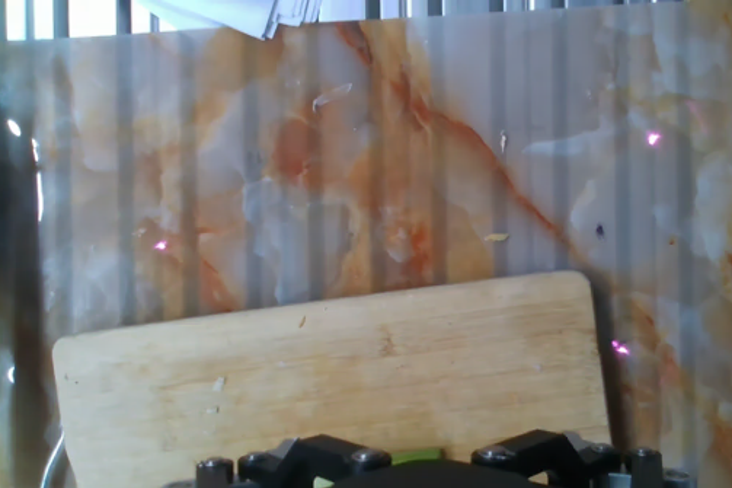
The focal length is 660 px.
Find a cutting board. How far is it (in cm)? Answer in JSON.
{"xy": [338, 386], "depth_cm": 40.0}
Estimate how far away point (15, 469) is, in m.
0.414
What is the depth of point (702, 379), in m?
0.423
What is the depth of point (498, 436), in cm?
40.2
